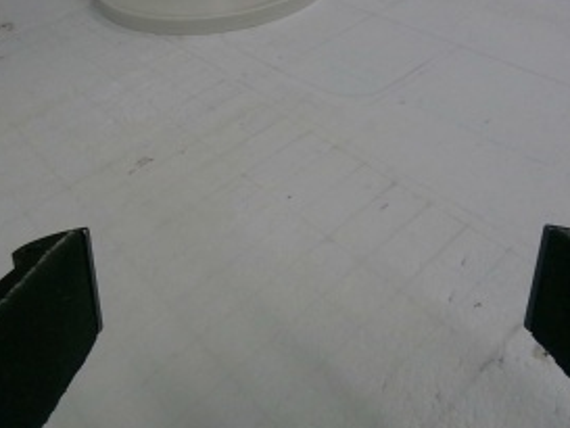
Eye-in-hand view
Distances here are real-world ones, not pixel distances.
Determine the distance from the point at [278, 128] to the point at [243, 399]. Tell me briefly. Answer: About 15.2cm, straight-line.
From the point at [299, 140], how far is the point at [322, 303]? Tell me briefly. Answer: That's roughly 10.2cm.
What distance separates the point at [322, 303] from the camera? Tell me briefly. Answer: Approximately 17.7cm.
